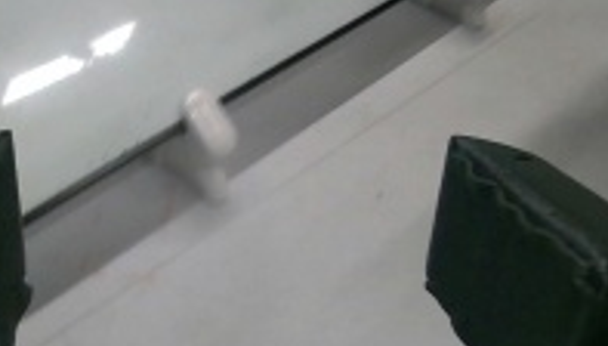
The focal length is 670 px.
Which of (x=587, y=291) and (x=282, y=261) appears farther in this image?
(x=282, y=261)

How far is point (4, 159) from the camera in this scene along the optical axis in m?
0.099

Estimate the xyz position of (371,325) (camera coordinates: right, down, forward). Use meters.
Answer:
(0.020, 0.046, 0.205)

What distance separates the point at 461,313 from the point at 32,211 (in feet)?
0.397

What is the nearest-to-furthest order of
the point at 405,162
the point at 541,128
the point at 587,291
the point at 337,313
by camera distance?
the point at 587,291
the point at 337,313
the point at 405,162
the point at 541,128

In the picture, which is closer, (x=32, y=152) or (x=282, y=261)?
(x=32, y=152)

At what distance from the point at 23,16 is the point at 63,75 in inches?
0.77

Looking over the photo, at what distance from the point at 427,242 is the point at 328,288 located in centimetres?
4.1

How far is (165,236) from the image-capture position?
215mm

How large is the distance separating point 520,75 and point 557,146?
4.5cm

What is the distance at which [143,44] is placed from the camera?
20.7 cm

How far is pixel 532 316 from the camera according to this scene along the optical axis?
91 millimetres

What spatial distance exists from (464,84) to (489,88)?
0.40 inches

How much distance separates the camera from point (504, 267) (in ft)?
0.319

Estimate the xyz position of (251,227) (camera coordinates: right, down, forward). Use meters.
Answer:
(-0.018, 0.018, 0.225)

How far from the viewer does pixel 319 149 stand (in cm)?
25.9

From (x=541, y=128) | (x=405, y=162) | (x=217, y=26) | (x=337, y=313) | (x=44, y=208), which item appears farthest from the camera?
(x=541, y=128)

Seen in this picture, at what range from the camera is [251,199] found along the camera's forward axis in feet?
0.769

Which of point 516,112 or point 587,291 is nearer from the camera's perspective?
point 587,291

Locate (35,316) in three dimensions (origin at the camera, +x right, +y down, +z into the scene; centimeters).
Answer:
(-7.9, 4.2, 18.5)

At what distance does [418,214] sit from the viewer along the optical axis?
242 mm

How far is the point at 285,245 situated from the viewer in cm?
22.2

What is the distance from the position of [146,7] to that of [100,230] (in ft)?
0.237
